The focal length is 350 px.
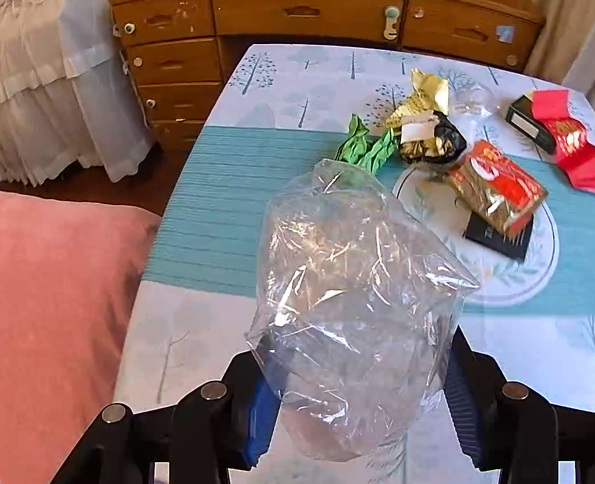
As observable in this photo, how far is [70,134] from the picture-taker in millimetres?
1168

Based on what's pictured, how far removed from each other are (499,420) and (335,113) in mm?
443

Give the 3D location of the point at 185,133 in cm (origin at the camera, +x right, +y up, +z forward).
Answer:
(-41.4, 38.1, 118.7)

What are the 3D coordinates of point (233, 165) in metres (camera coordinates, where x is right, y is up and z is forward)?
(-0.078, 0.090, 0.412)

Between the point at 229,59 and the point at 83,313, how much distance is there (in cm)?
77.8

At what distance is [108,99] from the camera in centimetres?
106.8

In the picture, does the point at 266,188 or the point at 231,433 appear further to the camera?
the point at 266,188

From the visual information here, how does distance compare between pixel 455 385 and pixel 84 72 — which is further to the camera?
pixel 84 72

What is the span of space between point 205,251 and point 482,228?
288 mm

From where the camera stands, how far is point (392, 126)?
15.70 inches

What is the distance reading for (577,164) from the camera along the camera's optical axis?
0.356 metres

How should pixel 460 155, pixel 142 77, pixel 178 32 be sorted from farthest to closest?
pixel 142 77 → pixel 178 32 → pixel 460 155

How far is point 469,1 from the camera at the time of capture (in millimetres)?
590

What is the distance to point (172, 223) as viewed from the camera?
14.81 inches

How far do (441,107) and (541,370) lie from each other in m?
0.325

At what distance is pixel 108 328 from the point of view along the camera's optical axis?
478 mm

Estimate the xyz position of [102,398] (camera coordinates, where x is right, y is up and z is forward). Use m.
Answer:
(-0.306, -0.233, 0.439)

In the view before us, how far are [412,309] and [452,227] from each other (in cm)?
28.2

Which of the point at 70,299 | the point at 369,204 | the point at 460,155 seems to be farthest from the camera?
the point at 70,299

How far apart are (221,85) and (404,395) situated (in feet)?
3.478

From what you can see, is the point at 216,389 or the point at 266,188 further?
the point at 266,188

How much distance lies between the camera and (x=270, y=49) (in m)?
0.565

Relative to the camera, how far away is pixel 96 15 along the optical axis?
32.55 inches
